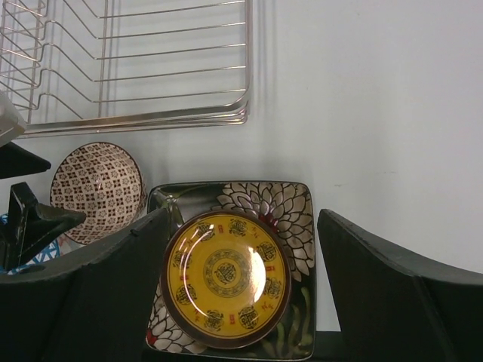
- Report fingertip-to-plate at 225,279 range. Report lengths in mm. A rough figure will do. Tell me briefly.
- The plate at 225,279 sits 211 millimeters from the gripper's fingertips.
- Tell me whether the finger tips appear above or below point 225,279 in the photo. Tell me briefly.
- In the photo, the finger tips are above point 225,279.
